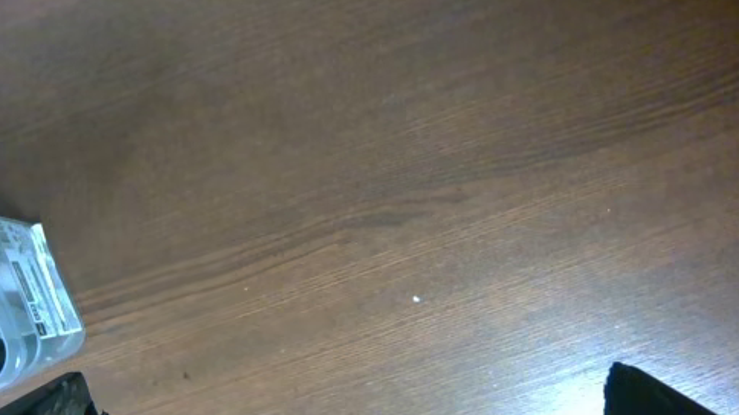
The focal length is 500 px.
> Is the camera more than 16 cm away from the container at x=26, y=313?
Yes
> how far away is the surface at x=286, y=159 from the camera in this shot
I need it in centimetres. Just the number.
39.8
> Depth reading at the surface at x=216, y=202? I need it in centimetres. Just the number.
39.2
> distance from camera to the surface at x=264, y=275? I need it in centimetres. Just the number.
38.5
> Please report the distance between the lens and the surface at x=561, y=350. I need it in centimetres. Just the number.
38.6
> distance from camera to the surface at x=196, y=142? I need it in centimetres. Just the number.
39.8
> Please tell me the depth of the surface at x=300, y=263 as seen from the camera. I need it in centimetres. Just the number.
38.8
